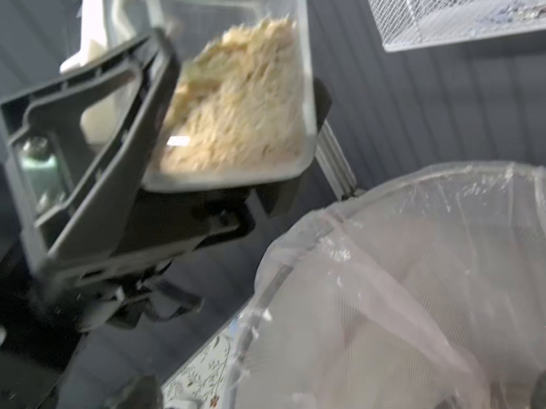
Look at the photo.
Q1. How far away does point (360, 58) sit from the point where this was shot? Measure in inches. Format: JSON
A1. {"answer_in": 24.3}

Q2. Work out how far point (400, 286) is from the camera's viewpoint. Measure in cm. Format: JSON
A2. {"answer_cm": 29.9}

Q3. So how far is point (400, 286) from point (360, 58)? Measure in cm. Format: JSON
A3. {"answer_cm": 44.1}

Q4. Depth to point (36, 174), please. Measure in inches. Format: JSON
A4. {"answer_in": 6.3}

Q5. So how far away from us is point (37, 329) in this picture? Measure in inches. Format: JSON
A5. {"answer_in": 9.2}

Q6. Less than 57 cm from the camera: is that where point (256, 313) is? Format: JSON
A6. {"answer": true}

